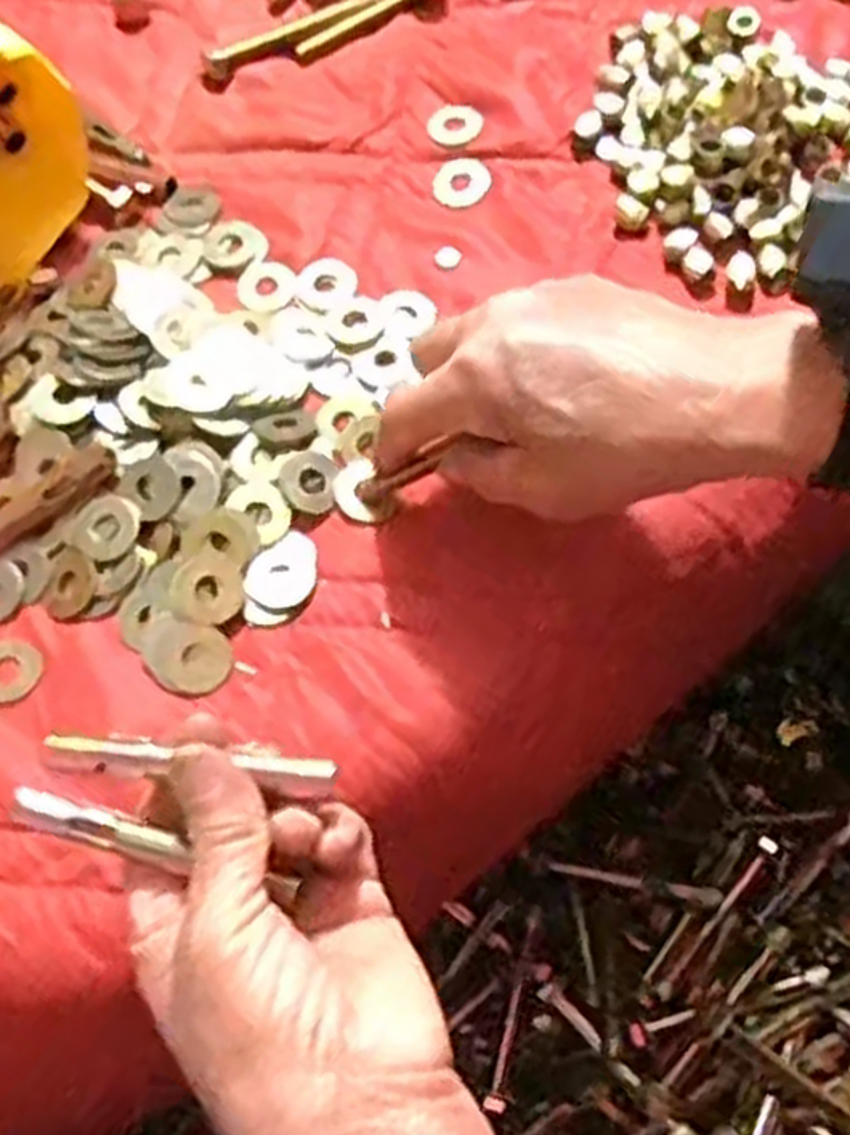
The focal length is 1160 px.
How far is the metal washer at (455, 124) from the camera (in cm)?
50.6
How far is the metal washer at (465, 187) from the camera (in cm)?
49.8
